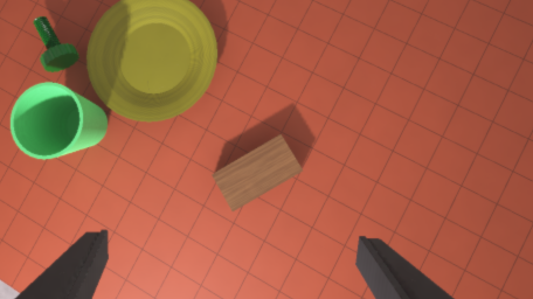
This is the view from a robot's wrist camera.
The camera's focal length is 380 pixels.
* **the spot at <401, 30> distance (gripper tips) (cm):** 35.5
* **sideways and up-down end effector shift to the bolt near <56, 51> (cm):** left by 16.6, then up by 3.3
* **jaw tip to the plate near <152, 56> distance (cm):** 32.3
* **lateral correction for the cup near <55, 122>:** left
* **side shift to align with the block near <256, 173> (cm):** right by 3.8
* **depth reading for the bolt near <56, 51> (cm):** 39.9
